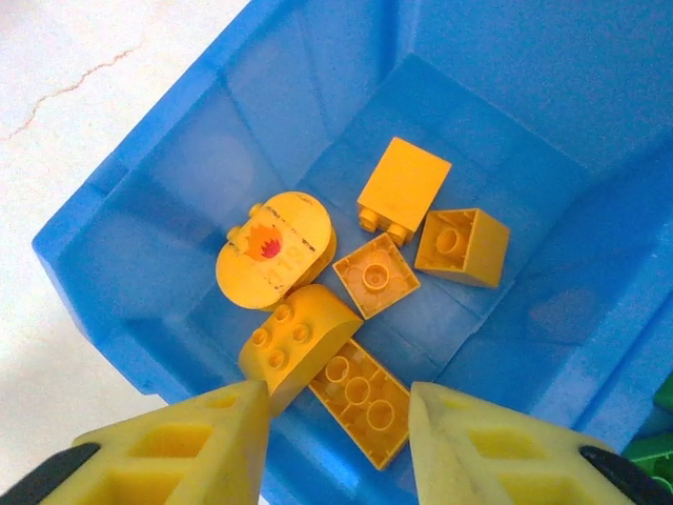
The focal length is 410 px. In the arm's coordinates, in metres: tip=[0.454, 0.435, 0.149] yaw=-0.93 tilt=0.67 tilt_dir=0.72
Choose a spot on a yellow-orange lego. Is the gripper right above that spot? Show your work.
Yellow-orange lego: pixel (403, 186)
Where the gripper would land: (352, 368)
Gap right in the picture ≈ 0.024 m
Gap up in the picture ≈ 0.084 m
Picture right, in the arm's axes = (cos(yaw), sin(yaw)) = (cos(-0.93), sin(-0.93)) = (0.598, -0.802)
Picture up, in the arm's axes = (-sin(yaw), cos(yaw)) = (0.802, 0.598)
Move = gap right × picture right + gap up × picture up = 0.024 × (0.598, -0.802) + 0.084 × (0.802, 0.598) = (0.082, 0.031) m
New position = tip + move = (0.454, 0.435) + (0.082, 0.031) = (0.536, 0.466) m
Distance to move = √(0.082² + 0.031²) = 0.088 m
Lined up (within 0.02 m)? 0.088 ≥ 0.02, so no
